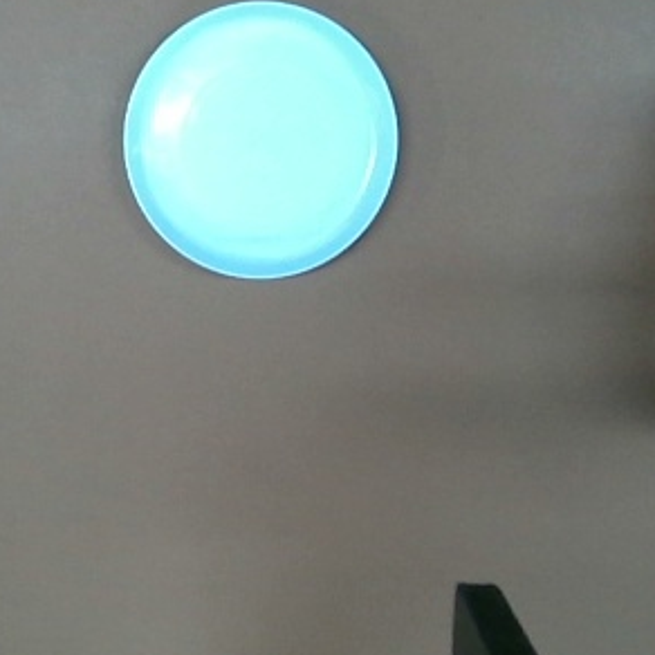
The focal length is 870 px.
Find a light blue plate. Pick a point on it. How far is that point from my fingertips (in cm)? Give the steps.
Where the fingertips would meet: at (197, 632), depth ≈ 16.4 cm
Light blue plate: at (261, 126), depth ≈ 59.8 cm
Ahead = object depth - fingertip depth = 59.8 - 16.4 = 43.4 cm
Right of the fingertips ≈ 1.7 cm
Down from the fingertips ≈ -18.4 cm
Straight-line distance = √(ahead² + right² + down²) = √(43.4² + 1.7² + (-18.4)²) = 47.2 cm
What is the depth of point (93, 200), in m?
0.616
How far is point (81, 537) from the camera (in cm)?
65.5
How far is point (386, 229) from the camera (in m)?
0.615
